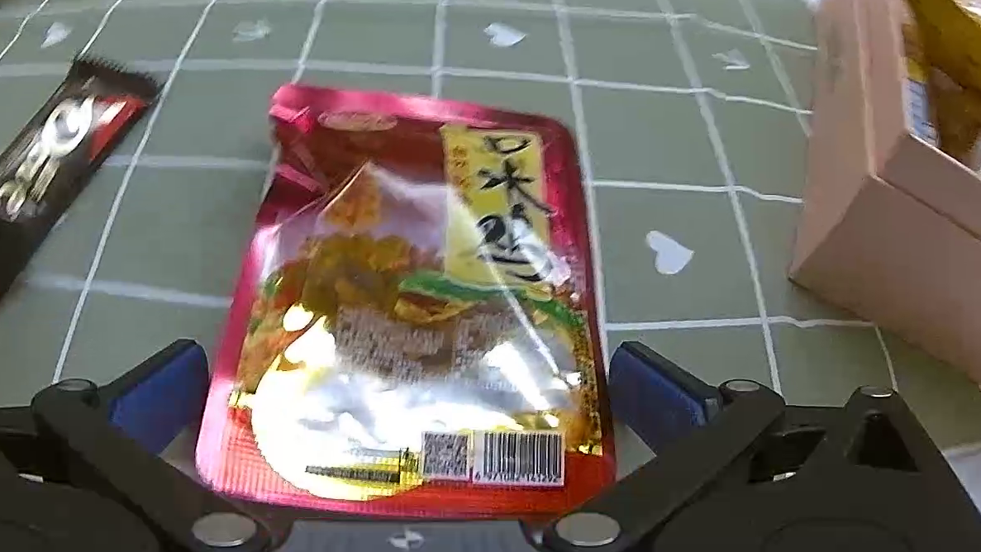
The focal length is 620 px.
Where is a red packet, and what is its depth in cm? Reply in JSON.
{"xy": [410, 354], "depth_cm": 14.0}
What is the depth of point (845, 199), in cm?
14.1
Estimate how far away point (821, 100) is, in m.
0.20
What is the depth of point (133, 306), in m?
0.16
